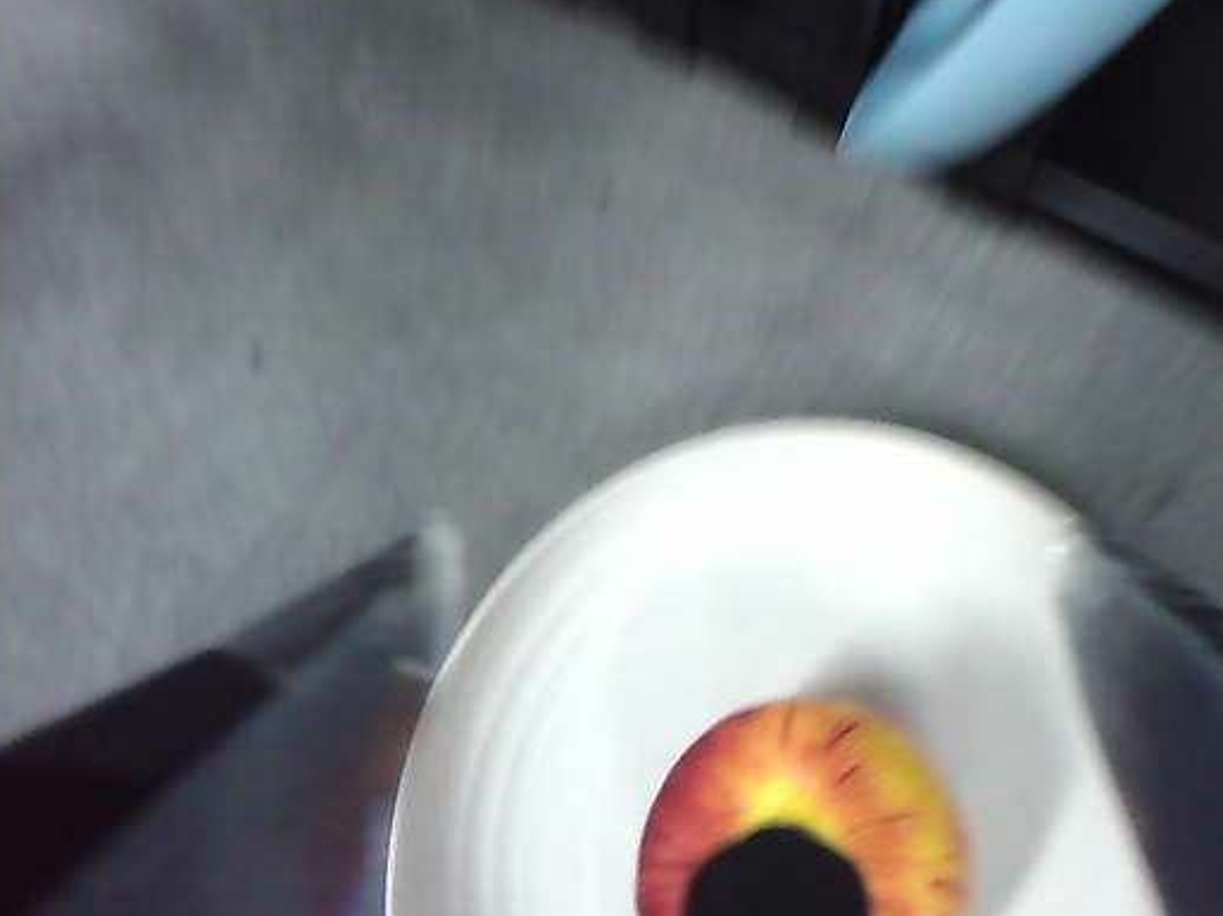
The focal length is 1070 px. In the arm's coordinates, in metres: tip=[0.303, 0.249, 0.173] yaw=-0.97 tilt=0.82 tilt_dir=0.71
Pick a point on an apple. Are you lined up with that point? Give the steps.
Apple: at (800, 814)
Where the gripper would land if lowered straight down: (822, 709)
Offset right in the picture: about -0.001 m
Offset up in the picture: about -0.027 m
Picture right, in the arm's axes = (cos(yaw), sin(yaw)) = (cos(-0.97), sin(-0.97)) = (0.565, -0.825)
Picture up, in the arm's axes = (-sin(yaw), cos(yaw)) = (0.825, 0.565)
Move = offset right * picture right + offset up * picture up = -0.001 * (0.565, -0.825) + (-0.027) * (0.825, 0.565) = (-0.023, -0.014) m
Goal = tip + move = (0.303, 0.249) + (-0.023, -0.014) = (0.280, 0.235) m
Distance to move = sqrt((-0.023)^2 + (-0.014)^2) = 0.027 m
Lined up (within 0.02 m)? 0.027 >= 0.02, so no
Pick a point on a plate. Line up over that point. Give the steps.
Plate: at (600, 684)
Where the gripper would land if lowered straight down: (822, 709)
Offset right in the picture: about -0.059 m
Offset up in the picture: about 0.006 m
Picture right, in the arm's axes = (cos(yaw), sin(yaw)) = (cos(-0.97), sin(-0.97)) = (0.565, -0.825)
Picture up, in the arm's axes = (-sin(yaw), cos(yaw)) = (0.825, 0.565)
Move = offset right * picture right + offset up * picture up = -0.059 * (0.565, -0.825) + 0.006 * (0.825, 0.565) = (-0.028, 0.052) m
Goal = tip + move = (0.303, 0.249) + (-0.028, 0.052) = (0.275, 0.301) m
Distance to move = sqrt((-0.028)^2 + 0.052^2) = 0.059 m
Lined up before moving (within 0.02 m)? 0.059 >= 0.02, so no
